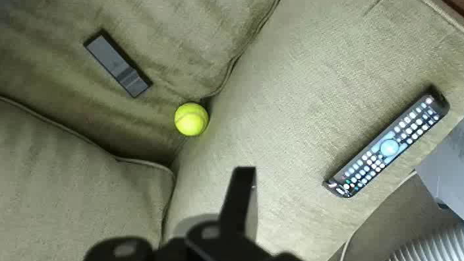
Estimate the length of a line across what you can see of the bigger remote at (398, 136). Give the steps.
True size ≈ 20.9 cm
Endpoints: (334, 194), (443, 97)
Size in pixels = √((443 - 334)² + (194 - 97)²) = 146 px
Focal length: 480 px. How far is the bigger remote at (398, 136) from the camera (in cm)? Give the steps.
Depth = focal length × true size / size in pixels = 480 × 20.9 / 146 = 68.7 cm
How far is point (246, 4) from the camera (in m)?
0.870
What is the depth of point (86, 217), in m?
0.764
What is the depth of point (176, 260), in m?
0.113
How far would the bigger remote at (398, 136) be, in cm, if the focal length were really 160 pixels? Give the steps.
Depth = focal length × true size / size in pixels = 160 × 20.9 / 146 = 22.9 cm
